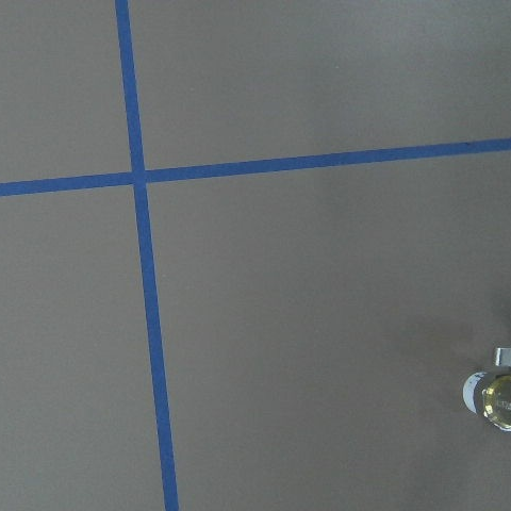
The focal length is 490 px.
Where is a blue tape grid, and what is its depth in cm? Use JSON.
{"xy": [138, 176], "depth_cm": 38.9}
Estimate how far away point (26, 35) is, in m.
0.391
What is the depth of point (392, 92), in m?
0.406
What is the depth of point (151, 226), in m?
0.387
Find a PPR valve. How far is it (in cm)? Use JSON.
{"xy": [498, 394], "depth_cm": 35.4}
